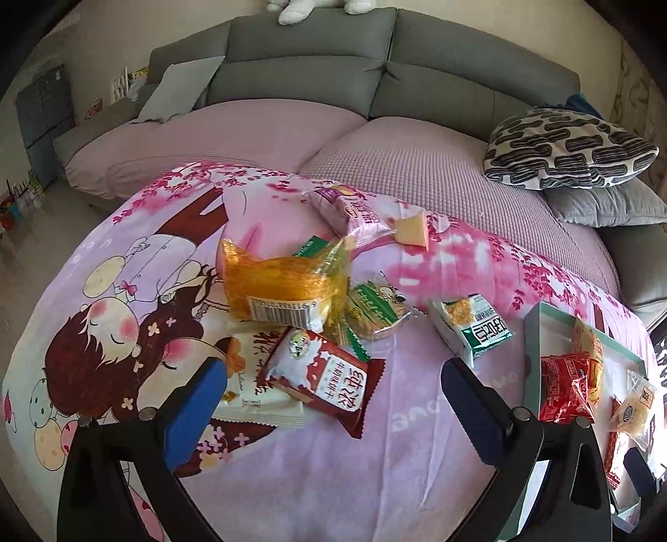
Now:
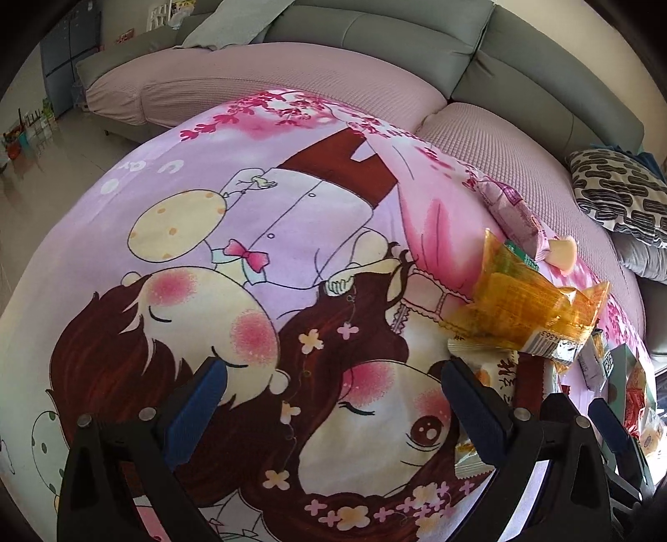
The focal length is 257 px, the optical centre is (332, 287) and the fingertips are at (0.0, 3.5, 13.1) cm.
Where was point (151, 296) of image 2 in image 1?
[91, 314]
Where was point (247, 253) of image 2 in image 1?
[128, 286]
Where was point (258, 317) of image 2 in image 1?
[131, 318]
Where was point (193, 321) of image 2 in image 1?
[105, 323]
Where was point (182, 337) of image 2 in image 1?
[100, 331]
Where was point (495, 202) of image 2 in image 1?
[319, 207]
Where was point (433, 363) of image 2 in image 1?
[219, 339]
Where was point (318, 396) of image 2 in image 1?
[153, 358]
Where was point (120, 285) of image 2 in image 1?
[79, 311]
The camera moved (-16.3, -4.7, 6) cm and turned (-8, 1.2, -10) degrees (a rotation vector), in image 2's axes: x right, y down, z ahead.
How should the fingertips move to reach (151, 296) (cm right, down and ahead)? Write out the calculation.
Same point in image 1: (91, 314)
Lens distortion: too large to triangulate
Estimated depth ≈ 11.6 cm
Right of the camera ≈ -10.0 cm
Down from the camera ≈ 0.5 cm
Offset = (right, down, depth) − fingertips = (-10.0, 0.5, 11.6) − (0.0, 3.5, 13.1) = (-10.0, -3.0, -1.5) cm
Between the fingers? no
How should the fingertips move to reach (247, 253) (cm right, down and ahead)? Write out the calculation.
Same point in image 1: (128, 286)
Lens distortion: too large to triangulate
Estimated depth ≈ 13.7 cm
Right of the camera ≈ -4.7 cm
Down from the camera ≈ -1.9 cm
Offset = (right, down, depth) − fingertips = (-4.7, -1.9, 13.7) − (0.0, 3.5, 13.1) = (-4.7, -5.4, 0.6) cm
Between the fingers? no
